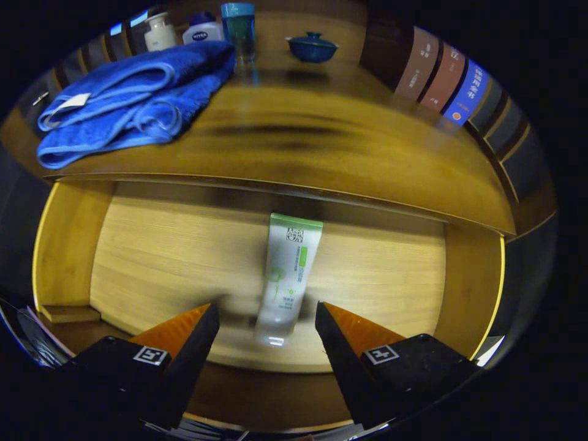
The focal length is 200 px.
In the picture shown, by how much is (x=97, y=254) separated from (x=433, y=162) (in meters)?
0.386

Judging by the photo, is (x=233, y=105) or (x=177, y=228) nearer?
(x=233, y=105)

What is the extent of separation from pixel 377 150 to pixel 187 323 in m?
0.172

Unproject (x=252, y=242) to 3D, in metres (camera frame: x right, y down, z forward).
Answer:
(-0.040, 0.024, 0.190)

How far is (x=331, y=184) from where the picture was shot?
101mm

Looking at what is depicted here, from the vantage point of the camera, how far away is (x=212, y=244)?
0.187 m

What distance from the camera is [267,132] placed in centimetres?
11.1

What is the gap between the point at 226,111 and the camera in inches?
4.59

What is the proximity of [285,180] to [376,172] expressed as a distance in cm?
5.6

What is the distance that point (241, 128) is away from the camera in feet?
0.363

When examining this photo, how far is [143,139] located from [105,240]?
0.621 feet

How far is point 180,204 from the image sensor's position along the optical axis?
19.6cm

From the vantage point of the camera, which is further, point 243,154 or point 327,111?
point 327,111

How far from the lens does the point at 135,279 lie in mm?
165

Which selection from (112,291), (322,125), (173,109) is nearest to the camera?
(173,109)

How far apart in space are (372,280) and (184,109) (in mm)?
235

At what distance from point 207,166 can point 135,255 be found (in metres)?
0.175

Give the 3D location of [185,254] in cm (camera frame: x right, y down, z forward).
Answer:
(-11.1, 4.0, 18.2)

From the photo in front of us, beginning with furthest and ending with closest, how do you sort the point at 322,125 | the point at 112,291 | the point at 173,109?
the point at 112,291 > the point at 322,125 > the point at 173,109

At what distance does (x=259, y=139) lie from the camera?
108 mm

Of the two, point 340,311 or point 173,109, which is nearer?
point 173,109

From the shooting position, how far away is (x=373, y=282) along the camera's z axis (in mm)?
189

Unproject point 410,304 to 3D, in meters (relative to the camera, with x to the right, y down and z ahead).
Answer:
(0.141, 0.109, 0.187)
